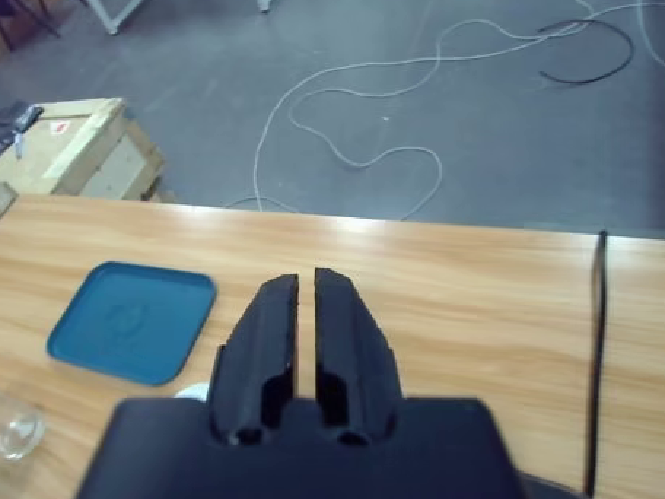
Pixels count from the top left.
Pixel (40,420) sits 0.52 m from the camera.
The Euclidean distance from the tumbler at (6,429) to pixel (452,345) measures 0.57 m.
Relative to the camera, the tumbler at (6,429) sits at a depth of 0.51 m.
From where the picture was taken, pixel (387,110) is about 1.96 m away.
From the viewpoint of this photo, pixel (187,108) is 2.39 m away.
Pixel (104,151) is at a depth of 1.26 m.
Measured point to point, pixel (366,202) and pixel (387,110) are 0.52 m apart.
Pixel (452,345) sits 0.46 m from the camera.
